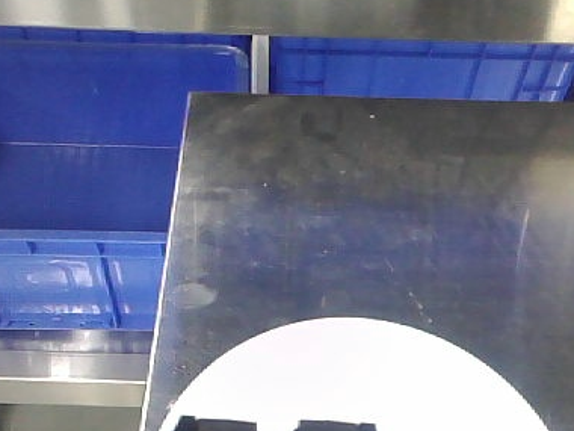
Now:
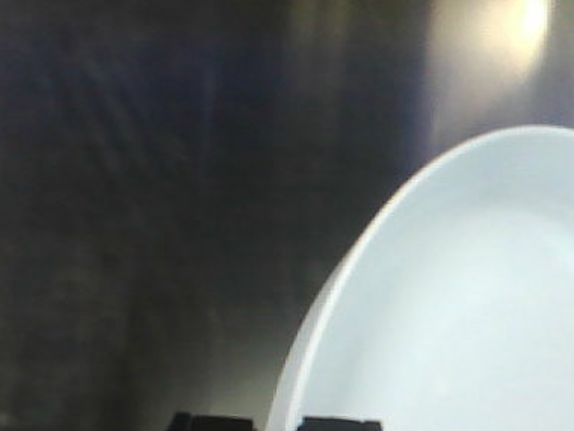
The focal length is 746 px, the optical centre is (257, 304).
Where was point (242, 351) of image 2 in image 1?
out of view
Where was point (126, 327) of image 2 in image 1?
[554, 353]
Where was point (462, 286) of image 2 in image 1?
out of view
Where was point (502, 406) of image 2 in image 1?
out of view
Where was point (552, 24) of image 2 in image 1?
out of view
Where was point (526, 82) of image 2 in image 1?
out of view
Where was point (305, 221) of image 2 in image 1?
out of view
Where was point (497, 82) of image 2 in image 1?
out of view
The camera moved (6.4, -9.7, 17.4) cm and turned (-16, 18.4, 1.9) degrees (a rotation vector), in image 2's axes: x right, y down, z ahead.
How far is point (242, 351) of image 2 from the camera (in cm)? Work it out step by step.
Match in image 1: out of view, so can't triangulate
Depth by eye ~ 24.1 cm
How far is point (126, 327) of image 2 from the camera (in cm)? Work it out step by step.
Match in image 1: (554, 353)
Lens distortion: small
Corrected for the turn = (554, 353) rotated by (16, -18.4, -1.9) degrees = (300, 139)
Disparity in y = 139 - 327 = -188 px
Pixels from centre = 139 - 304 = -165 px
Depth = (focal length * move down - pixels from centre * move ahead) / disparity = (746 * (-9.7) - (-165) * 17.4) / (-188) = (-7236.2 - (-2871)) / (-188) = -4365.2 / (-188) = 23.2 cm
